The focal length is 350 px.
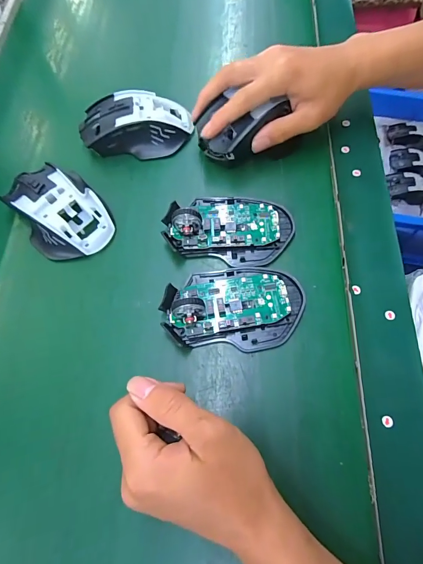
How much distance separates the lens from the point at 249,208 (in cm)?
33.4

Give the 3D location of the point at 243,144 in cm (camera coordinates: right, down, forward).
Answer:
(3.3, -12.8, 34.0)

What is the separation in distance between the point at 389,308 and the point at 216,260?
0.156 metres

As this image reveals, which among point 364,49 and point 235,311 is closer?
point 235,311

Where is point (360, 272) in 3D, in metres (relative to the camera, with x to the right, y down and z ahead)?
(0.135, -0.007, 0.304)

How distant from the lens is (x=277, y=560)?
16.9 centimetres

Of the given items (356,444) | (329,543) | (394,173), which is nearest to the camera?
(329,543)

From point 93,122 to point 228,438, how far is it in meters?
0.336

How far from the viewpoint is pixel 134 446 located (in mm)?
188

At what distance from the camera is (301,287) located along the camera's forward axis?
0.298 metres

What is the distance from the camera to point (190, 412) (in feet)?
0.628

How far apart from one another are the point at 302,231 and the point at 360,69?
0.156m

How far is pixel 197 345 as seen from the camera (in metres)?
0.282

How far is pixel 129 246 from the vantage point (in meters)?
0.360

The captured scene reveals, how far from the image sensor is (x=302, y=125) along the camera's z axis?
0.337 metres

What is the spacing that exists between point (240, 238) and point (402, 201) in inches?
26.89

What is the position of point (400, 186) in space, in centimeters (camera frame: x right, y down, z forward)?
(44.0, -21.6, 79.6)

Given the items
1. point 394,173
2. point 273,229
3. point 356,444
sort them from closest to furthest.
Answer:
point 356,444, point 273,229, point 394,173

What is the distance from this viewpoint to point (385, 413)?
9.81 inches

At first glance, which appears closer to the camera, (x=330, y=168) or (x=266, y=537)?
(x=266, y=537)

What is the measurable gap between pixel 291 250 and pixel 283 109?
14.1 centimetres

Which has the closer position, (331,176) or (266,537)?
(266,537)

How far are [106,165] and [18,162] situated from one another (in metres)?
0.115
